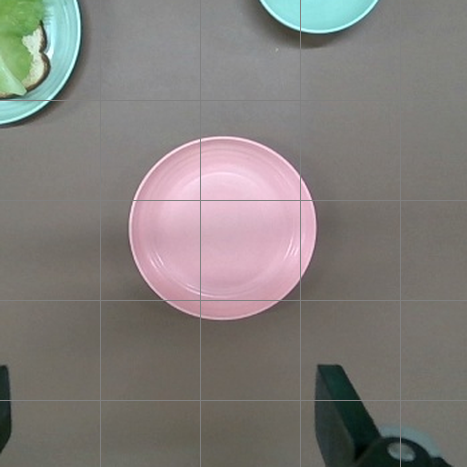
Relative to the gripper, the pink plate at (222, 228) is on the right.
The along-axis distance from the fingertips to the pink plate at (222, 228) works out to 40 cm.
